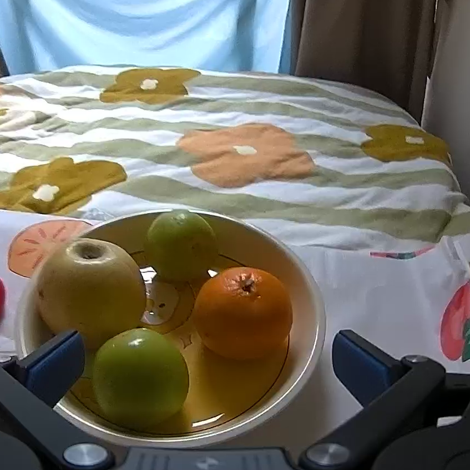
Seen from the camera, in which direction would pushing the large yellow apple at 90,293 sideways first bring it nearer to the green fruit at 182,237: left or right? right
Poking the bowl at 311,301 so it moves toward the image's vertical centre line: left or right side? right
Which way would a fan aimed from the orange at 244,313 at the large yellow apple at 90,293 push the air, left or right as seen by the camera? left
